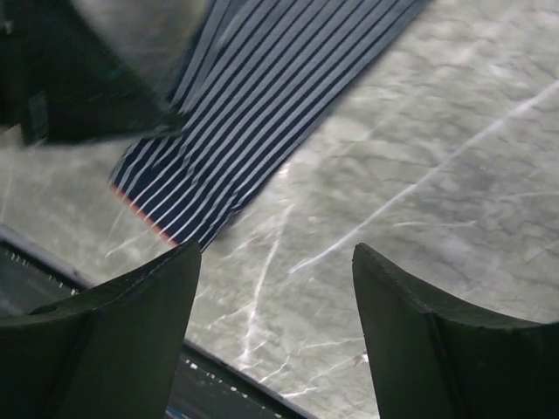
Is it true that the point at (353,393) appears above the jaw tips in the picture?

no

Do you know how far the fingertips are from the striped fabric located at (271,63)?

approximately 11.4 centimetres

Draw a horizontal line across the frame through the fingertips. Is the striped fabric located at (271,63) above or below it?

above

